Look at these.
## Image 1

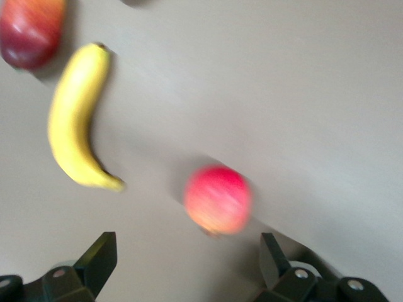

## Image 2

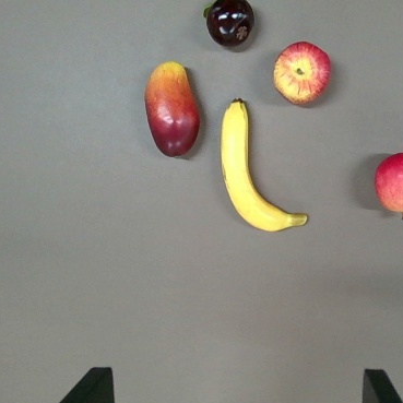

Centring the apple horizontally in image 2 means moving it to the left.
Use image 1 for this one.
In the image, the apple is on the left.
